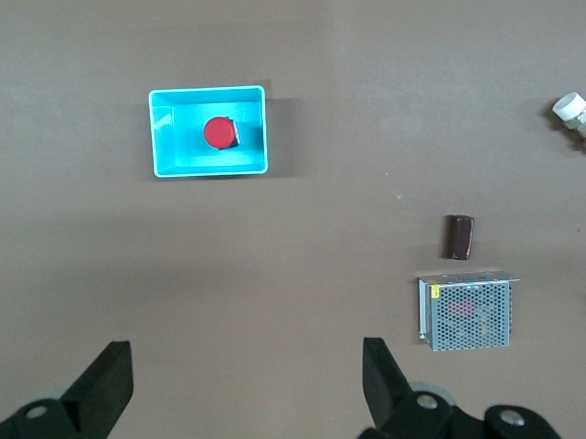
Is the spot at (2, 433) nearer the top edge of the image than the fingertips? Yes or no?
No.
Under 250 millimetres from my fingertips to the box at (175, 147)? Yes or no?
No.
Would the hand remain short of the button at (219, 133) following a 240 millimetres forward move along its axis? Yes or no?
Yes.
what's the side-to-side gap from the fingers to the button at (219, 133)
58 millimetres to the left.
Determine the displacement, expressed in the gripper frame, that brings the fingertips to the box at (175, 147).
131 millimetres to the left / 103 millimetres up / 403 millimetres forward.
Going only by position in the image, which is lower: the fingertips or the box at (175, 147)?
The fingertips.
